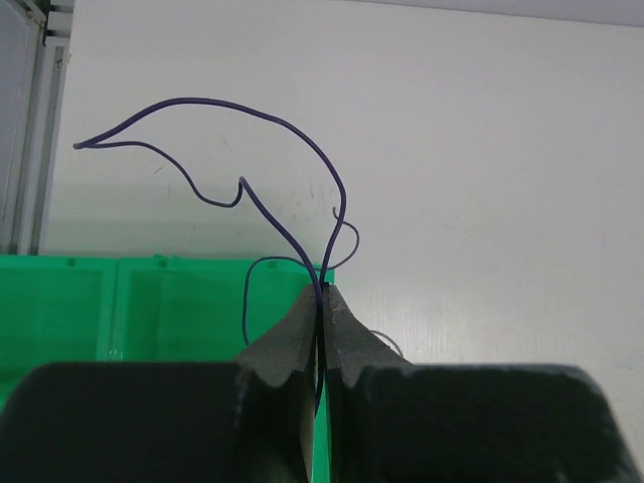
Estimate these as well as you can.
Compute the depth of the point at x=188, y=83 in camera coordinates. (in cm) The depth is 42.3 cm.
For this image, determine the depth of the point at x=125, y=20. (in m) It's 0.429 m away.
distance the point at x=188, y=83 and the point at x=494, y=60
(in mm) 345 mm or so.
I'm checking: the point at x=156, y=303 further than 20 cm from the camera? yes
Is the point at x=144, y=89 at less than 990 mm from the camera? yes
